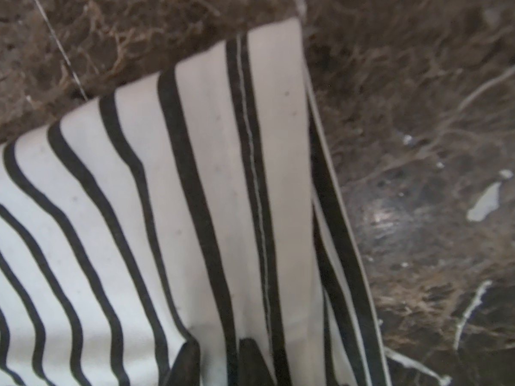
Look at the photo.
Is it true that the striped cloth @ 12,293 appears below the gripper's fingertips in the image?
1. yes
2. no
2.
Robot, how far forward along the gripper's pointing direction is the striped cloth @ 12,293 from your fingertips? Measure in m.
0.019 meters
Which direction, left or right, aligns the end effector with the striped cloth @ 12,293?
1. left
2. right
1.
